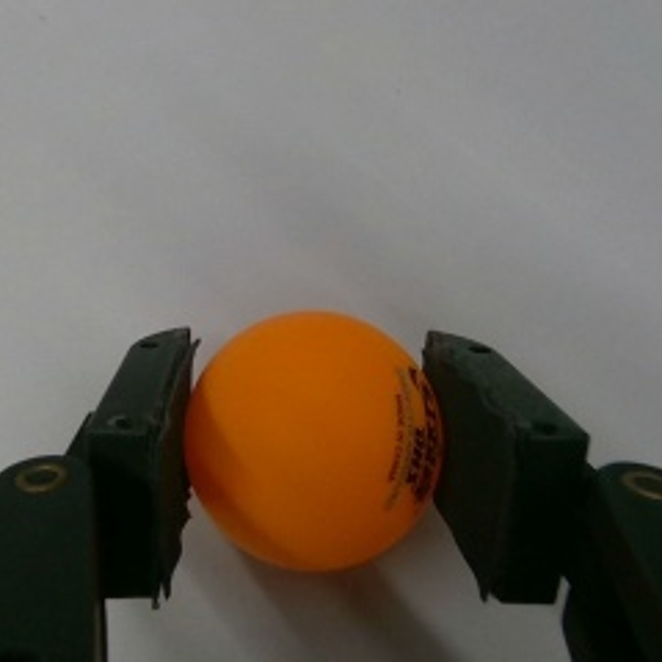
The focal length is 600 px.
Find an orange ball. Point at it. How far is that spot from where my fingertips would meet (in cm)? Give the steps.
Where the fingertips would meet: at (294, 365), depth ≈ 11.2 cm
Orange ball: at (315, 428), depth ≈ 6.7 cm
Ahead = object depth - fingertip depth = 6.7 - 11.2 = -4.5 cm
Right of the fingertips ≈ -0.1 cm
Down from the fingertips ≈ 0.4 cm
Total distance = sqrt(ahead^2 + right^2 + down^2) = sqrt((-4.5)^2 + (-0.1)^2 + 0.4^2) = 4.5 cm
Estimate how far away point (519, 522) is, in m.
0.07
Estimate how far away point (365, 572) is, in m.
0.11
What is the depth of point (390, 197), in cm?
14.2
